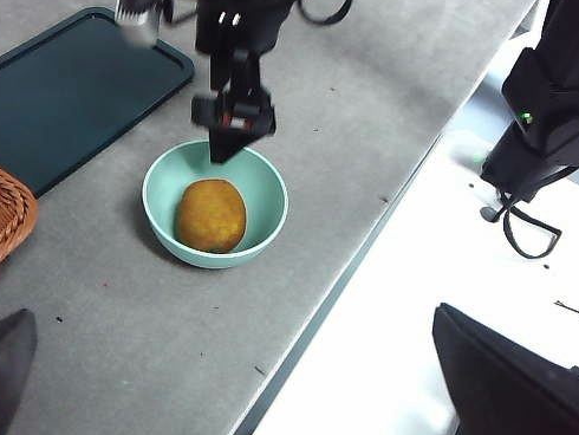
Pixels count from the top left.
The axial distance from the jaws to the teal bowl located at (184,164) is 35.2 cm.
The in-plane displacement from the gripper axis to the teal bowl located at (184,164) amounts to 4.8 cm left and 7.4 cm down.
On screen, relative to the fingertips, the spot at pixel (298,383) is lower.
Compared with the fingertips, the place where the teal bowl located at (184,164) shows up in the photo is higher.
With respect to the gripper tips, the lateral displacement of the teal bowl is 4.8 cm left.
